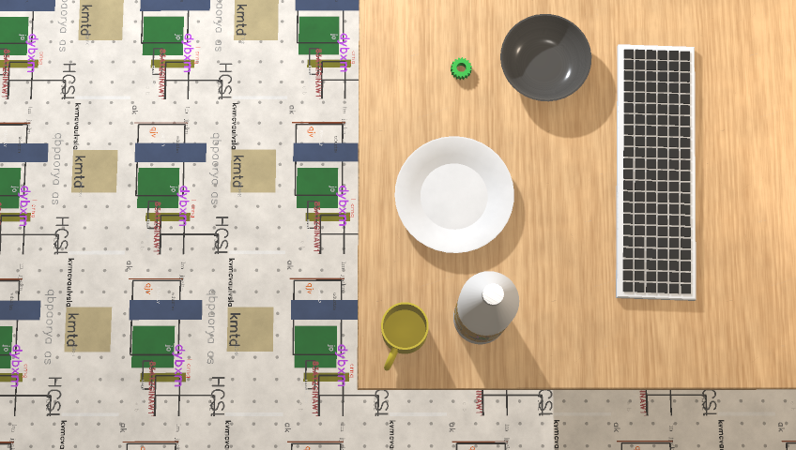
Query: depth of the spot at pixel (447, 189)
Result: Around 2.18 metres.
Query: Need depth of the gear located at (464, 64) from the camera.
Result: Around 2.20 metres.
Query: Could you check if the spot at pixel (301, 193) is closer to the camera than 2 metres? Return a boolean.
Result: False
Query: How far into the scene is the spot at pixel (232, 43), counting from the camera?
Result: Around 2.99 metres.
